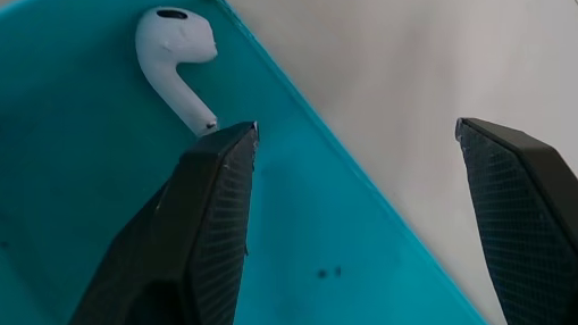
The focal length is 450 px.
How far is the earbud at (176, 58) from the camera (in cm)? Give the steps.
Actual span ~ 2.7 cm
Edges: (176, 8), (176, 111)
Span in the image = 111 - 8 = 103 px
Depth = focal length * actual span / span in the image = 450 * 2.7 / 103 = 11.8 cm
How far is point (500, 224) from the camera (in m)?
0.078
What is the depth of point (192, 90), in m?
0.123
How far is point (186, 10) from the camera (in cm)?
11.9
